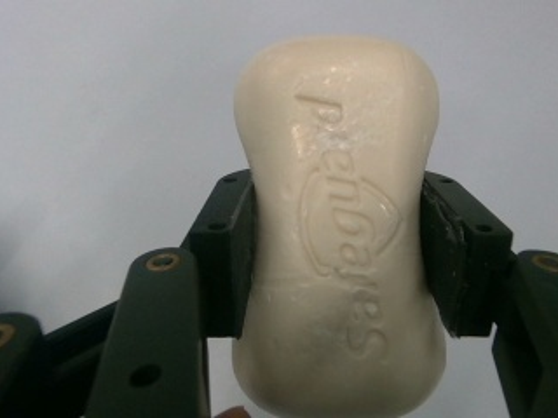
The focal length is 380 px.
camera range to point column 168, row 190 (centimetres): 20.5
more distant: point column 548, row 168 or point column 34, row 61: point column 34, row 61
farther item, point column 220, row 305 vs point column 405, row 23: point column 405, row 23
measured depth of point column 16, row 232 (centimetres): 20.7
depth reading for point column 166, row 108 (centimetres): 21.5
